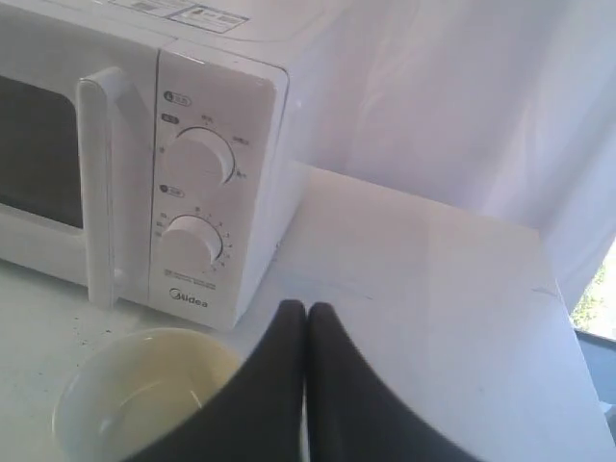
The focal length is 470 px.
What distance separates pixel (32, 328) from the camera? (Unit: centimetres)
around 40.9 cm

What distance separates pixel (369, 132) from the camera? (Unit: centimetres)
around 75.3 cm

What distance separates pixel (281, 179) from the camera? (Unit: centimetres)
around 43.3 cm

